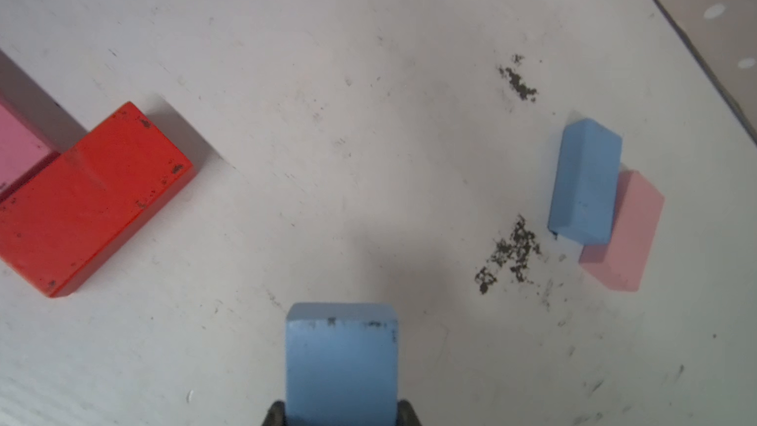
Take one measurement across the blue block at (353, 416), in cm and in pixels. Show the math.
True size ~ 2.8 cm
Edges: (286, 416), (396, 416)
Size in the image = 396 - 286 = 110 px
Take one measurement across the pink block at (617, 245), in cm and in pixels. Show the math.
True size ~ 6.4 cm
Edges: (605, 285), (641, 174)
Size in the image = sqrt((641 - 605)**2 + (285 - 174)**2) = 117 px
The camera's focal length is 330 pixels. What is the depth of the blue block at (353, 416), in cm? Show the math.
Distance from the camera = focal length * true size / size in the image = 330 * 2.8 / 110 = 8.4 cm
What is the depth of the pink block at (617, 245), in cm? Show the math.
Distance from the camera = focal length * true size / size in the image = 330 * 6.4 / 117 = 18.1 cm
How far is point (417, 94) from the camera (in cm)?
17.0
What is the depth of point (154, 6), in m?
0.135
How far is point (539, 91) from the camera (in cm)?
19.5
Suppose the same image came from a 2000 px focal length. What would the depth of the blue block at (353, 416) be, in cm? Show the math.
Distance from the camera = focal length * true size / size in the image = 2000 * 2.8 / 110 = 50.9 cm
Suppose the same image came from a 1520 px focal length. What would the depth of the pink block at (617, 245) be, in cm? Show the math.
Distance from the camera = focal length * true size / size in the image = 1520 * 6.4 / 117 = 83.1 cm
